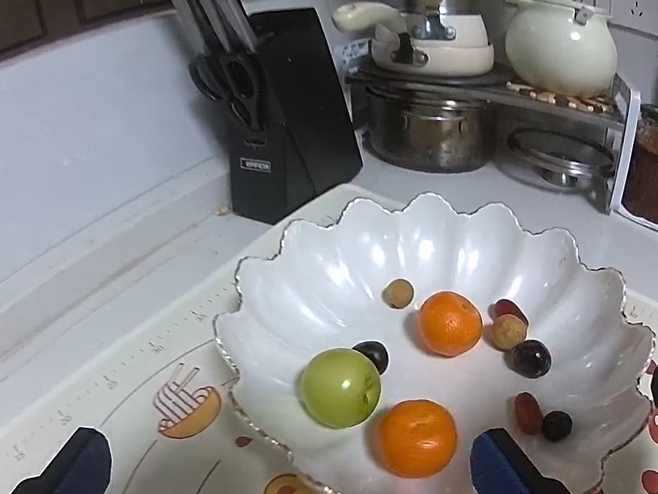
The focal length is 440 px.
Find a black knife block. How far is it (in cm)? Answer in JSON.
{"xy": [305, 151], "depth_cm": 45.4}
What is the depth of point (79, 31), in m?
0.37
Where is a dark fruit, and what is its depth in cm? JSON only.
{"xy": [531, 355], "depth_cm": 26.9}
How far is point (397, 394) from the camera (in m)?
0.29
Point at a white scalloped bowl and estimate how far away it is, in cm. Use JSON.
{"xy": [309, 300], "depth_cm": 34.1}
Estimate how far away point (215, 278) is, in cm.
42.6
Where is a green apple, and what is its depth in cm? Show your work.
Pixel: (340, 383)
Edges: (299, 387), (380, 387)
Size in the image = 380 - 299 = 81 px
True size ≈ 4.9 cm
Depth = focal length × true size / size in the image = 440 × 4.9 / 81 = 26.6 cm
